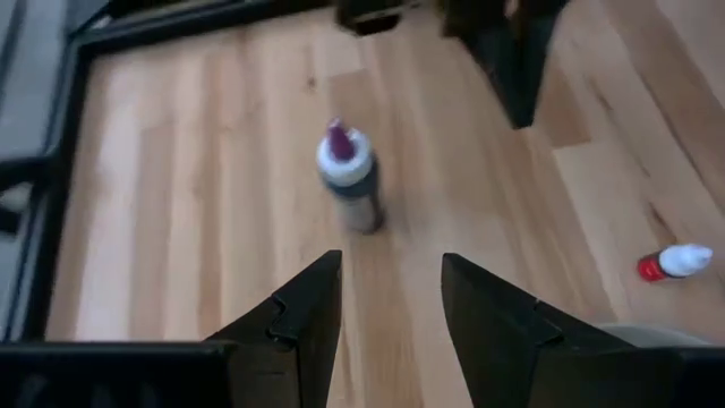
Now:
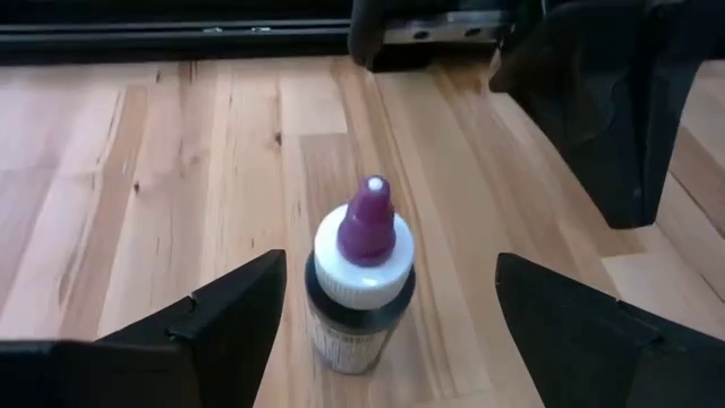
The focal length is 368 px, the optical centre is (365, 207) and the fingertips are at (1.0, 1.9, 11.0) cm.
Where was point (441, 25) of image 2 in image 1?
[390, 7]
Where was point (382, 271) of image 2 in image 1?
[350, 165]
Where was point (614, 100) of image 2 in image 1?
[499, 48]
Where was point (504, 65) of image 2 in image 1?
[443, 26]
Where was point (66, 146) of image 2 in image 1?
[176, 106]
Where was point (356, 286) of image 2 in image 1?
[340, 174]
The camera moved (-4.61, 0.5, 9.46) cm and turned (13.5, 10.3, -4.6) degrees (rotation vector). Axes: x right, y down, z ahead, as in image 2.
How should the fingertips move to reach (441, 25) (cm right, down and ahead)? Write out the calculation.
In image 1: (390, 7)
Lens distortion: small
Without the rotation = (390, 7) rotated by (-13.5, -10.3, 4.6) degrees = (335, 108)
Disparity in x = 335 − 441 = -106 px
Pixels from centre = 335 − 365 = -30 px
Depth = (focal length × move right − pixels from centre × move ahead) ÷ disparity = (368 × (-4.61) − (-30) × 9.46) ÷ (-106) = (-1696.48 − (-283.8)) ÷ (-106) = -1412.68 ÷ (-106) = 13.3 cm
Right of the camera = (x − centre x) × depth ÷ focal length = (441 − 365) × 13.3 ÷ 368 = 2.7 cm
Down from the camera = (y − centre y) × depth ÷ focal length = (25 − 207) × 13.3 ÷ 368 = -6.6 cm
From the fingertips = (right, down, depth) − fingertips = (2.7, -6.6, 13.3) − (1.0, 1.9, 11.0) = (1.7, -8.5, 2.3) cm
If I closed now, would that point be between the fingertips? no
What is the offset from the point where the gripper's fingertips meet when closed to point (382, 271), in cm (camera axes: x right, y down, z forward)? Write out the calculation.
In image 1: (350, 165)
Lens distortion: small
Without the rotation = (350, 165) rotated by (-13.5, -10.3, 4.6) degrees = (282, 248)
Disparity in x = 282 − 382 = -100 px
Pixels from centre = 282 − 365 = -83 px
Depth = (focal length × move right − pixels from centre × move ahead) ÷ disparity = (368 × (-4.61) − (-83) × 9.46) ÷ (-100) = (-1696.48 − (-785.18)) ÷ (-100) = -911.3 ÷ (-100) = 9.1 cm
Right of the camera = (x − centre x) × depth ÷ focal length = (382 − 365) × 9.1 ÷ 368 = 0.4 cm
Down from the camera = (y − centre y) × depth ÷ focal length = (271 − 207) × 9.1 ÷ 368 = 1.6 cm
From the fingertips = (right, down, depth) − fingertips = (0.4, 1.6, 9.1) − (1.0, 1.9, 11.0) = (-0.6, -0.3, -1.9) cm
If I closed now, would that point be between the fingertips? yes
